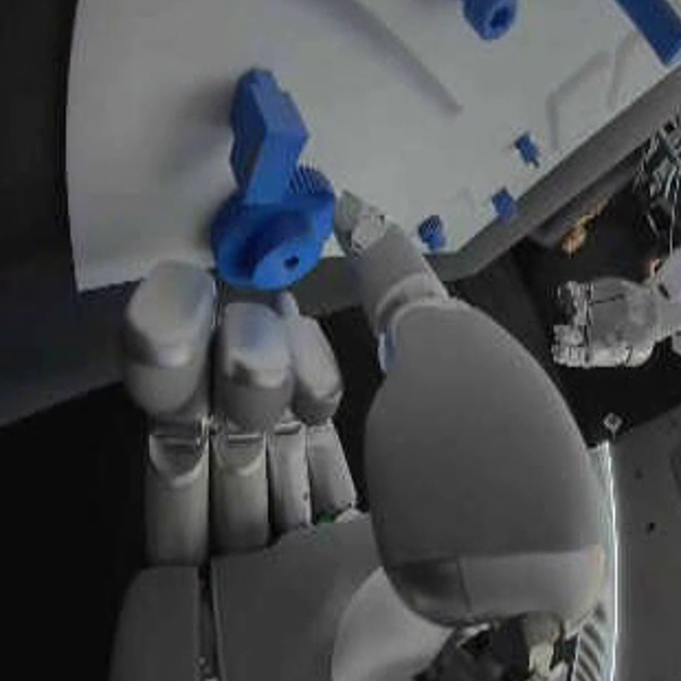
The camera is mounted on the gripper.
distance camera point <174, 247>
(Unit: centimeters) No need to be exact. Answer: It's roughly 11 centimeters from the lens.
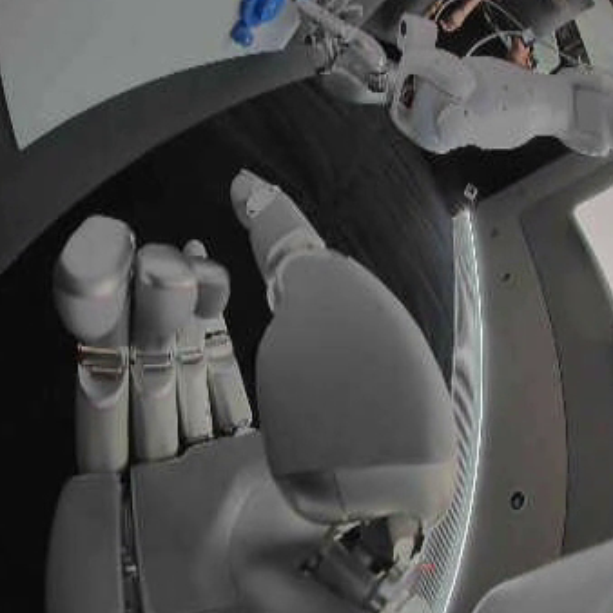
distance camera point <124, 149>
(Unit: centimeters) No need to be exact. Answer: It's roughly 20 centimeters from the lens.
